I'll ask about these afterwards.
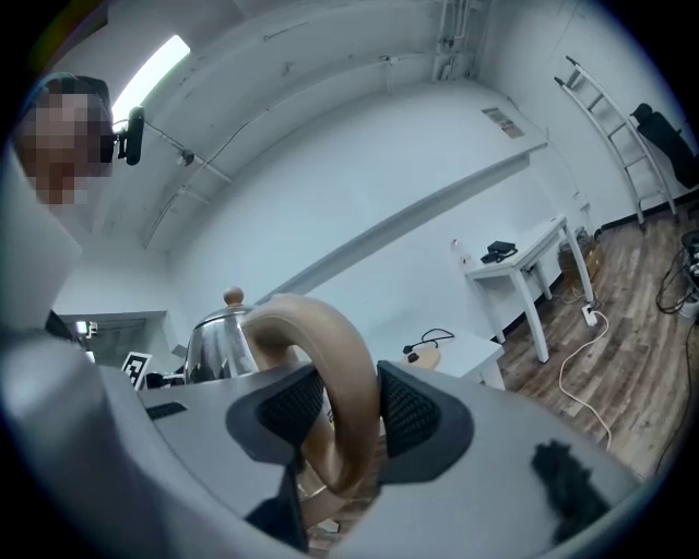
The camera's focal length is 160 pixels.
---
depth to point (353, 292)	142 cm
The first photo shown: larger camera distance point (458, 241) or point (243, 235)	Point (243, 235)
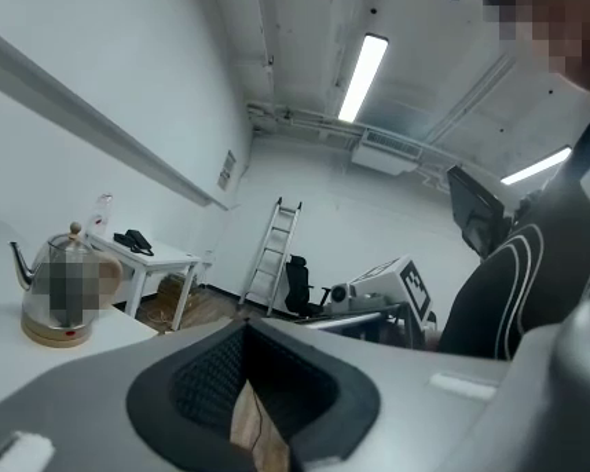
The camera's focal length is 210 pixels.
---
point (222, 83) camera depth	188 cm
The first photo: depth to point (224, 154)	131 cm
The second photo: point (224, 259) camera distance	347 cm
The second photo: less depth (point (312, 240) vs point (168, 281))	Point (168, 281)
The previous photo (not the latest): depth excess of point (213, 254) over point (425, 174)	34 cm
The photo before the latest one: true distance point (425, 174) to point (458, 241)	66 cm
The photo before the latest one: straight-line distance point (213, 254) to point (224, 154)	116 cm
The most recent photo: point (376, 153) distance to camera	310 cm
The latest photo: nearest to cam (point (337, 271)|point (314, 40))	Point (314, 40)
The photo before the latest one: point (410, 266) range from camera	136 cm
